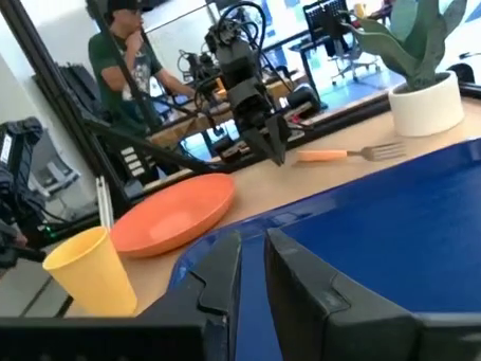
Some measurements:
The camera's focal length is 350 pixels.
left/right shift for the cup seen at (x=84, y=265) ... 169 mm to the left
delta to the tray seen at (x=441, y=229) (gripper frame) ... 202 mm to the right; 101 mm down; 211 mm forward
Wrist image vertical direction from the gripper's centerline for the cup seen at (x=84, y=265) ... down
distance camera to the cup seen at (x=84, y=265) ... 379 mm
